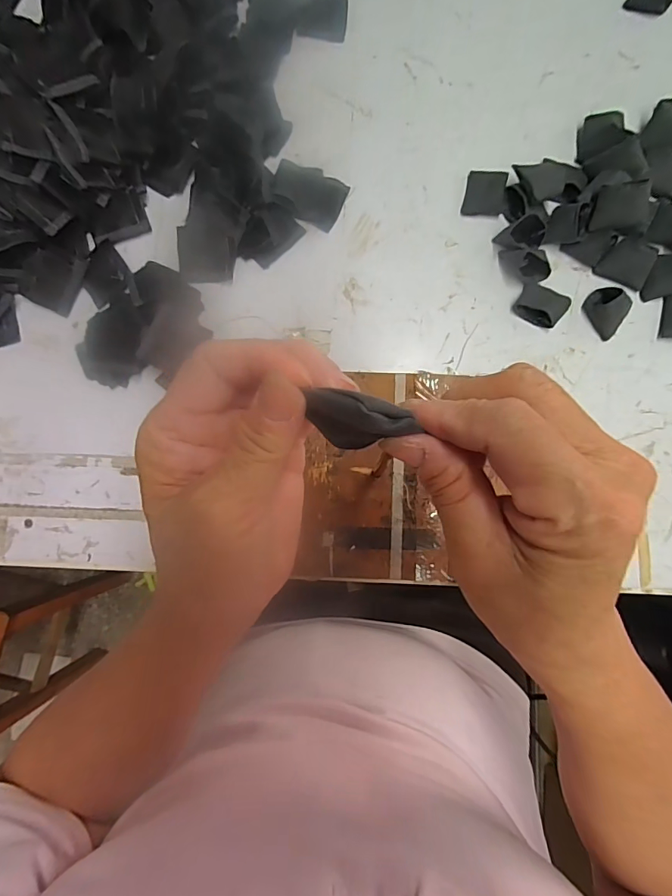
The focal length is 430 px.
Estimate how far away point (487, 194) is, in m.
0.398
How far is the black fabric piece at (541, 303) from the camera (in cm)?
38.9
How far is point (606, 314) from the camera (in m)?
0.367
